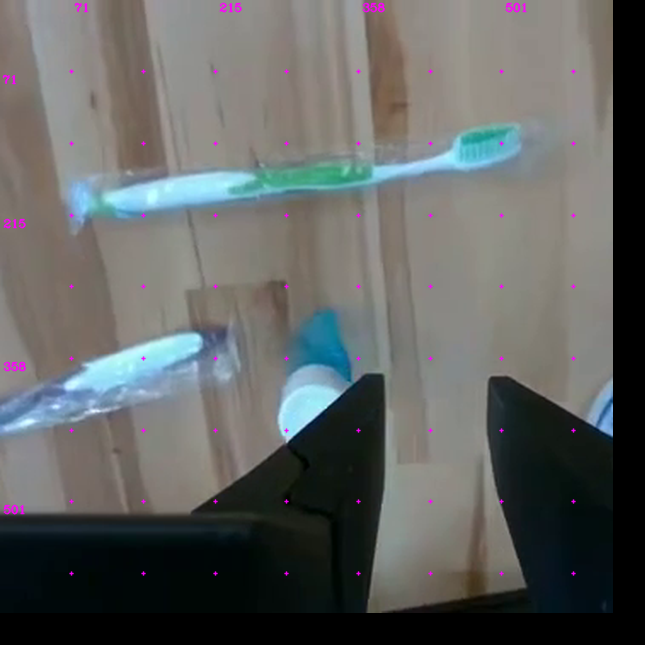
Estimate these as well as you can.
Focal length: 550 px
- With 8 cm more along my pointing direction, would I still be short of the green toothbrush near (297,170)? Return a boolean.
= True
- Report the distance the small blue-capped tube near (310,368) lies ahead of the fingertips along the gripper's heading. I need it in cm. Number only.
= 7.4
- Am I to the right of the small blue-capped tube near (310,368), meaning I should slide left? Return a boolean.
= True
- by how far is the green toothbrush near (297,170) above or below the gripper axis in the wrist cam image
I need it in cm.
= up by 3.1
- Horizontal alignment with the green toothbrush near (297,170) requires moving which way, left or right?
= left
